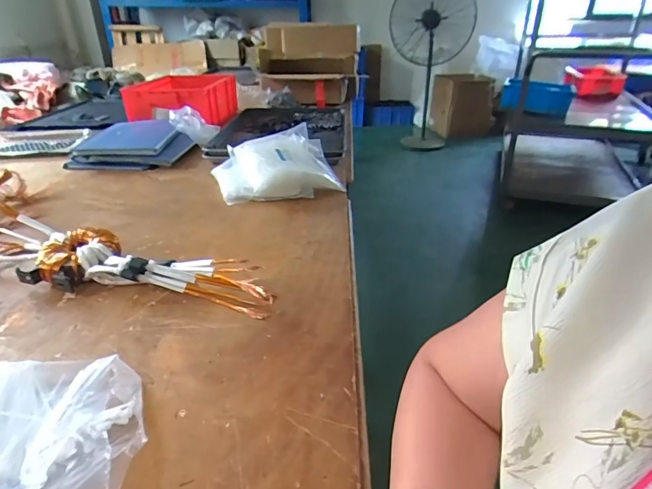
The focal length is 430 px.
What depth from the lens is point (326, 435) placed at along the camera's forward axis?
0.431m

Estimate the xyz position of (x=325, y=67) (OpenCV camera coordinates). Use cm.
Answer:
(-0.5, -96.2, 232.4)

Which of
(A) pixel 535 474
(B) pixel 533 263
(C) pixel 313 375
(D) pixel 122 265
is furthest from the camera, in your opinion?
(D) pixel 122 265

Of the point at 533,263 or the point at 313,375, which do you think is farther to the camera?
the point at 313,375

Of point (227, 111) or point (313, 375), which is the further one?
point (227, 111)

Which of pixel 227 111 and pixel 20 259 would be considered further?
pixel 227 111

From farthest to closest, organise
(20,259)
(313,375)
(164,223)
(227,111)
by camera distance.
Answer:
(227,111)
(164,223)
(20,259)
(313,375)

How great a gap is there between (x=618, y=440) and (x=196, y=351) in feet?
1.499

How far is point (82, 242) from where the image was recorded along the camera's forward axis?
0.706m

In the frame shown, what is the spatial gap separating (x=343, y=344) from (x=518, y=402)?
1.098 ft

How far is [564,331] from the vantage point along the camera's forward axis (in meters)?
0.225

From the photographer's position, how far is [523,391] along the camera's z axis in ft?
0.769

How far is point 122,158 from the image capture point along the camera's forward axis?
44.71 inches

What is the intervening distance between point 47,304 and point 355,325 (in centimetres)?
45.2

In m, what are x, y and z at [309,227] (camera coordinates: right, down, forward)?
(-0.033, -0.033, 0.840)

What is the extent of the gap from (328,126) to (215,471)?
1307 millimetres

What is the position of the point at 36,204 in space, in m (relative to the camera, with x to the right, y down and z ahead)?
(-0.632, -0.087, 0.931)

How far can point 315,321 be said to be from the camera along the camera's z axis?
0.590m

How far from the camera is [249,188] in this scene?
929 mm

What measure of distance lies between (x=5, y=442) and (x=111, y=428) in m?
0.092

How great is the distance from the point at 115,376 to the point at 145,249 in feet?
1.054

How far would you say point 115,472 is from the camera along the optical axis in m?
0.374

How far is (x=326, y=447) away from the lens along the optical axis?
42.0 cm
